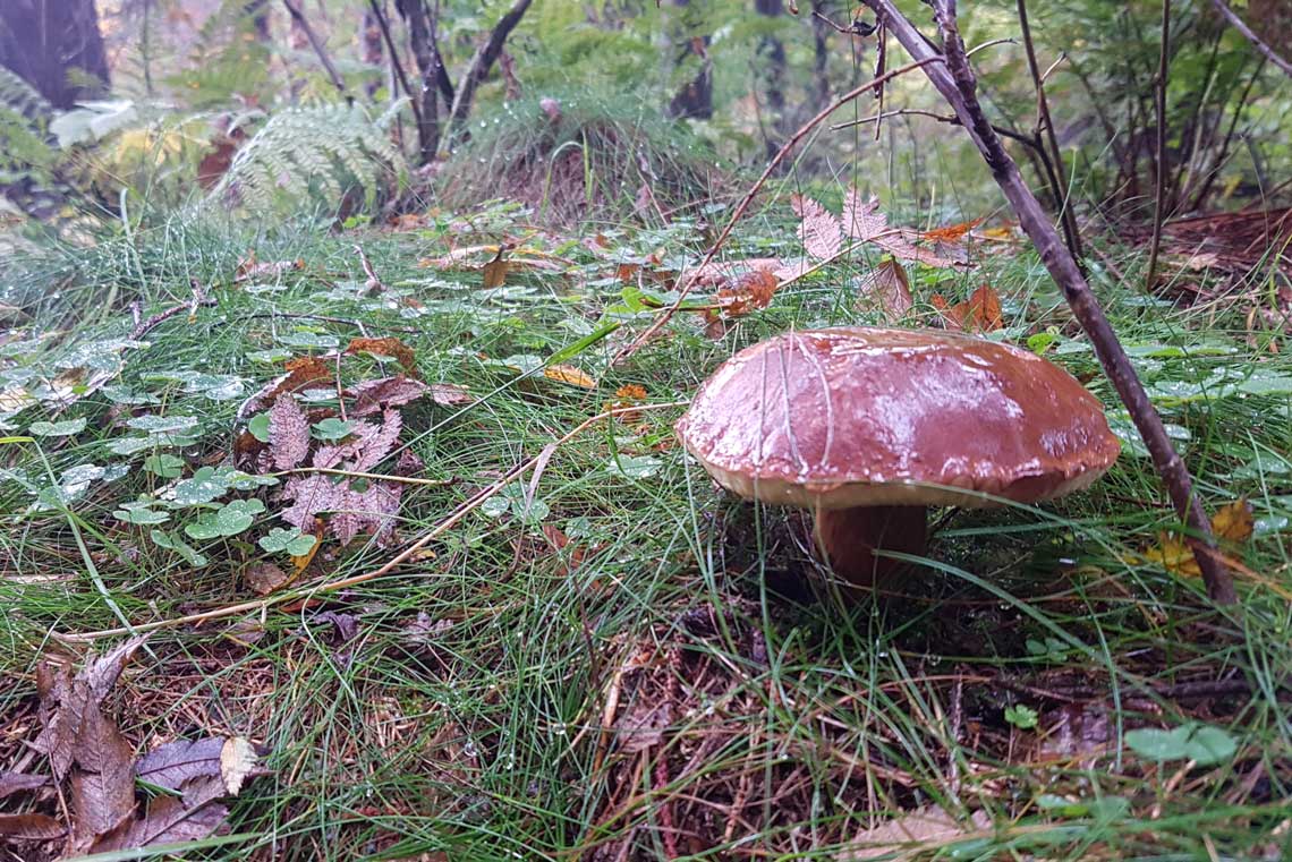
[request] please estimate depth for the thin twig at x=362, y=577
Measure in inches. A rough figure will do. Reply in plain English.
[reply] The thin twig at x=362, y=577 lies at roughly 12 inches from the camera.
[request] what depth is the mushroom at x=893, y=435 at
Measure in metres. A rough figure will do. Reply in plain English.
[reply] The camera is separated from the mushroom at x=893, y=435 by 0.22 metres.
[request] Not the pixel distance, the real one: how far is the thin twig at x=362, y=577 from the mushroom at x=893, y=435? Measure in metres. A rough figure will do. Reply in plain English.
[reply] A straight line from the thin twig at x=362, y=577 to the mushroom at x=893, y=435 would be 0.18 metres long.
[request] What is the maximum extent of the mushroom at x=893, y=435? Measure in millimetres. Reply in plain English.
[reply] End to end, the mushroom at x=893, y=435 spans about 111 millimetres.
